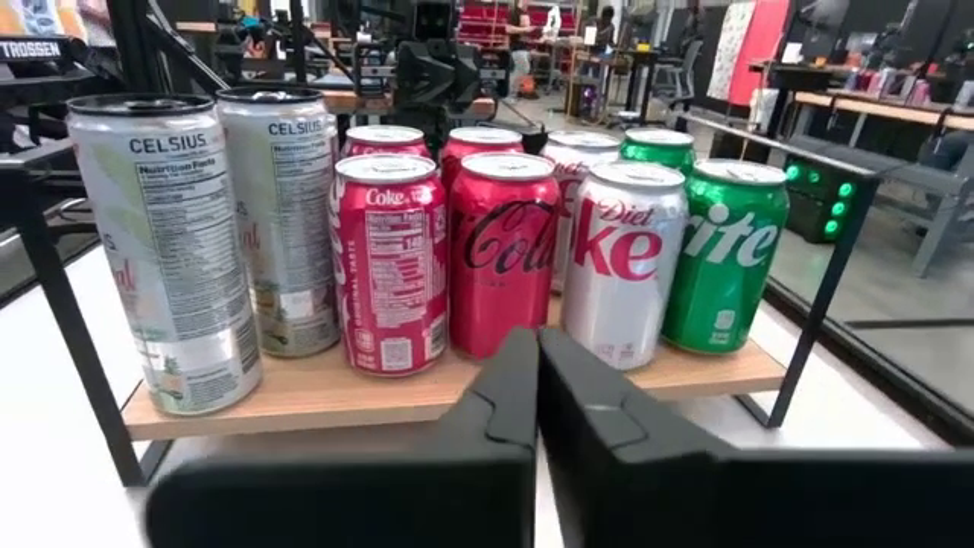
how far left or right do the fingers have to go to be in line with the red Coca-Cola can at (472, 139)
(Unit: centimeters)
2.2 centimeters left
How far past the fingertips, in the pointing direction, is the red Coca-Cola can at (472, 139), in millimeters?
roughly 269 millimeters
